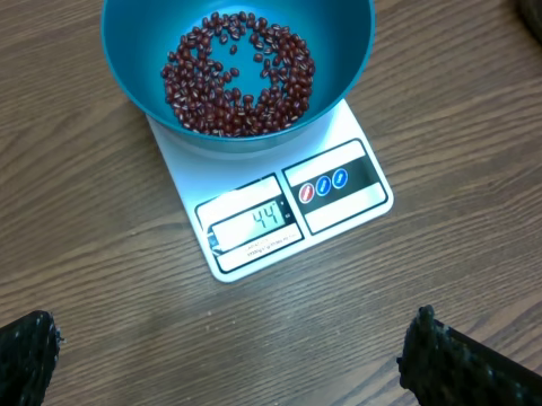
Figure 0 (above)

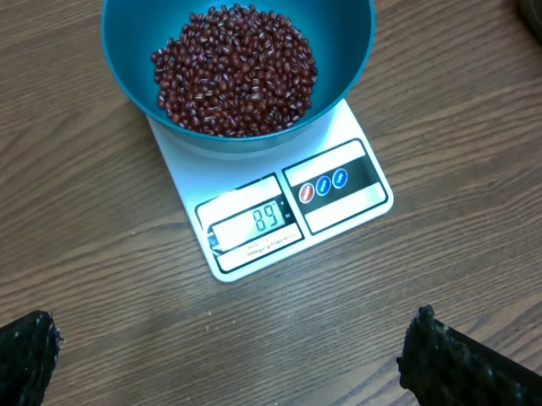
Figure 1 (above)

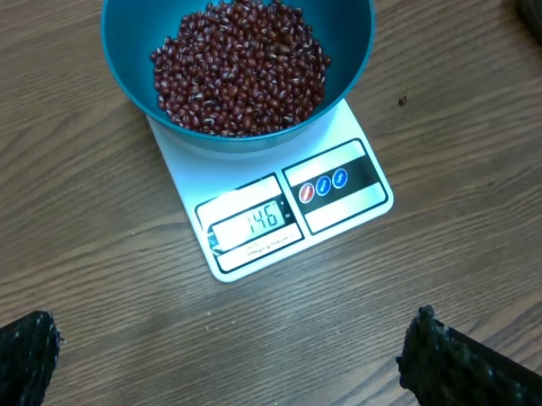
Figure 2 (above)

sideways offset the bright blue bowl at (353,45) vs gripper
Right: 78 mm
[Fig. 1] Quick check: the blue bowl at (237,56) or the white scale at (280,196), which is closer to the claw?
The white scale
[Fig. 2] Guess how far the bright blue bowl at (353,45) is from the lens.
242 mm
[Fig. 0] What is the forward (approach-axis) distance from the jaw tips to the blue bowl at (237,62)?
233 mm
